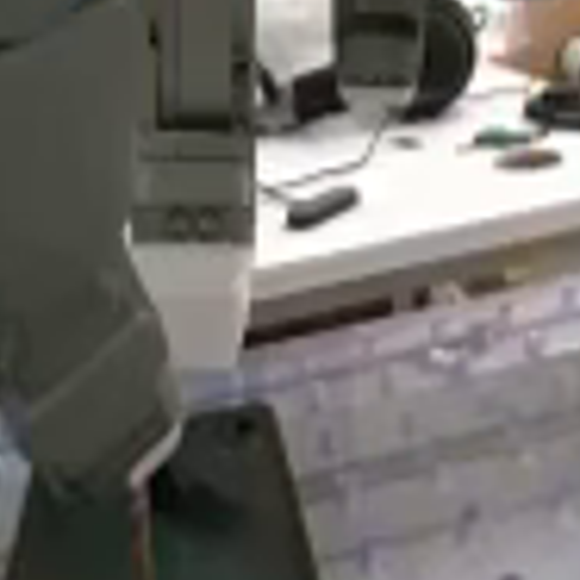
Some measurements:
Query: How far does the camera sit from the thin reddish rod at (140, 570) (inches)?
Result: Approximately 6.1 inches.
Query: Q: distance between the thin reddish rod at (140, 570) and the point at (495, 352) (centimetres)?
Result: Approximately 15.8 centimetres.
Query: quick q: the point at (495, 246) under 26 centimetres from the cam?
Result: Nope.
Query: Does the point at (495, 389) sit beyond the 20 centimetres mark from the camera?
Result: Yep.
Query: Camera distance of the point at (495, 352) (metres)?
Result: Approximately 0.279 metres.
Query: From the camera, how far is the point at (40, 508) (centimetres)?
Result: Approximately 22.2 centimetres.
